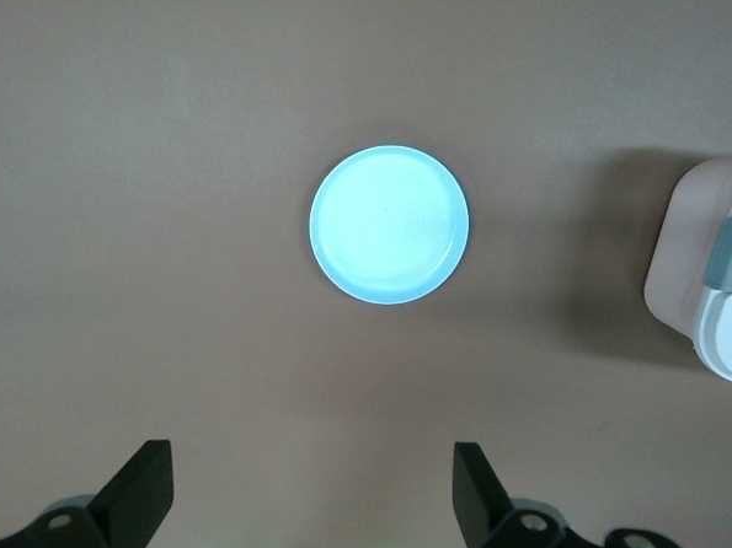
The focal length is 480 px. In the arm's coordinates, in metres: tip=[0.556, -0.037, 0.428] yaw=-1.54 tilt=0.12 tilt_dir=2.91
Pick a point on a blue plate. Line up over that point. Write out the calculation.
Blue plate: pixel (389, 225)
Going straight down, the gripper lands at: (343, 270)
Offset right in the image ≈ 0.055 m
Offset up in the image ≈ 0.054 m
Image right, in the arm's axes = (cos(yaw), sin(yaw)) = (cos(-1.54), sin(-1.54)) = (0.031, -1.000)
Image up, in the arm's axes = (-sin(yaw), cos(yaw)) = (1.000, 0.031)
Move = offset right × image right + offset up × image up = 0.055 × (0.031, -1.000) + 0.054 × (1.000, 0.031) = (0.056, -0.053) m
Target = tip + move = (0.556, -0.037) + (0.056, -0.053) = (0.612, -0.090) m
Distance to move = √(0.056² + (-0.053)²) = 0.077 m
Already lined up (within 0.02 m)? 0.077 ≥ 0.02, so no
